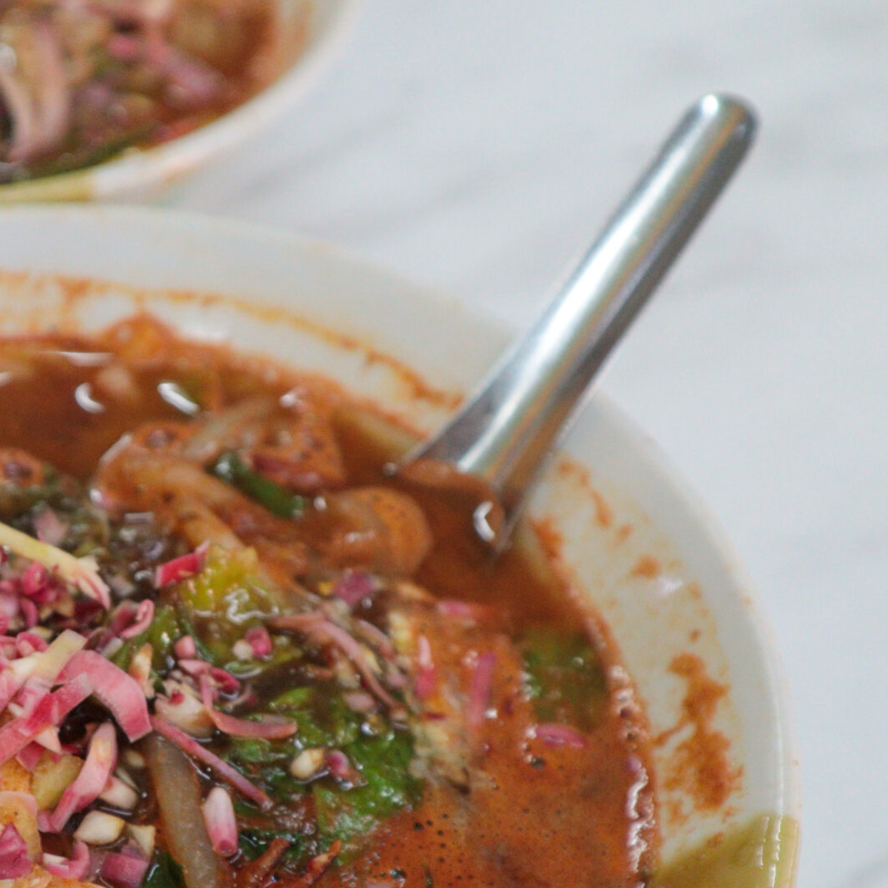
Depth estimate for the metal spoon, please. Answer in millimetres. approximately 322 mm
